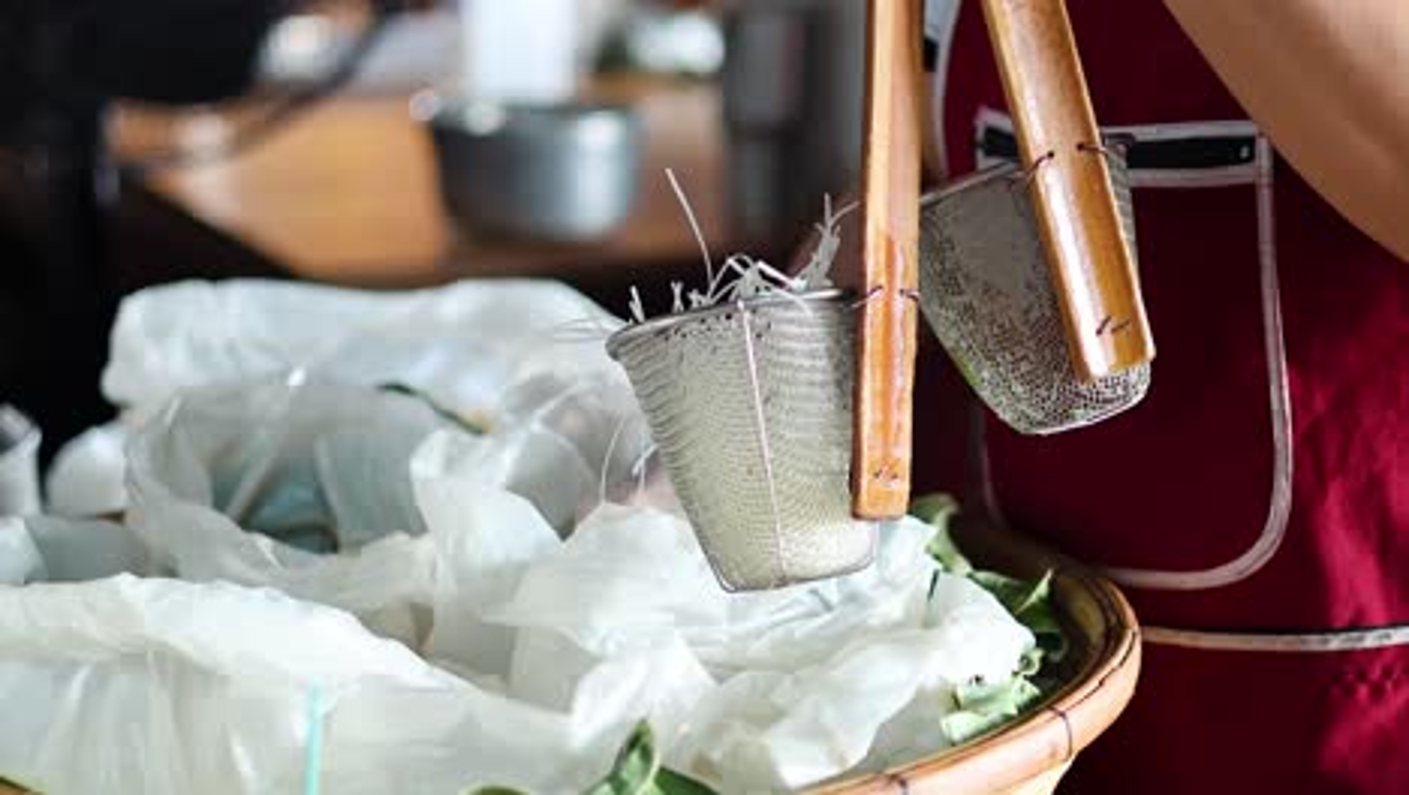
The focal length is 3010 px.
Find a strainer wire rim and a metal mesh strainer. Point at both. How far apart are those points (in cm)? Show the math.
Strainer wire rim: pixel (718, 311), depth ~ 137.0 cm
Metal mesh strainer: pixel (757, 432), depth ~ 138.7 cm
Offset in the image plane ~ 5.8 cm
Depth offset = 138.7 - 137.0 = 1.7 cm
Straight-line distance = sqrt(offset in the image plane**2 + depth offset**2) = sqrt(5.8**2 + 1.7**2) = 6.0 cm
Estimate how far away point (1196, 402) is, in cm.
155.1
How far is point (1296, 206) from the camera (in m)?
1.522
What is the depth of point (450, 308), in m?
1.924
